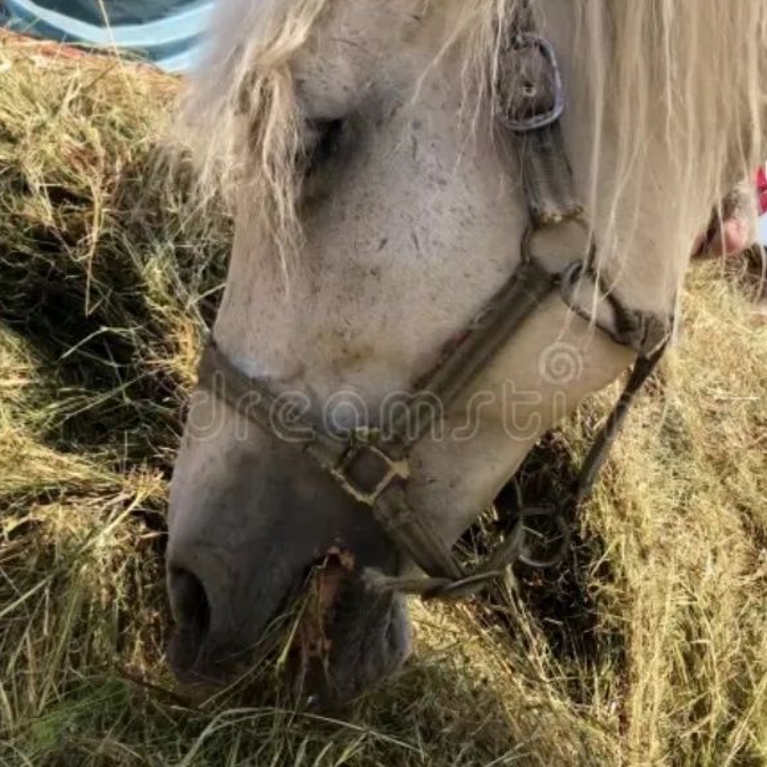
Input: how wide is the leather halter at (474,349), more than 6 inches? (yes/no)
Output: yes
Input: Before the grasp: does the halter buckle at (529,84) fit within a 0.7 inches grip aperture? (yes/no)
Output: no
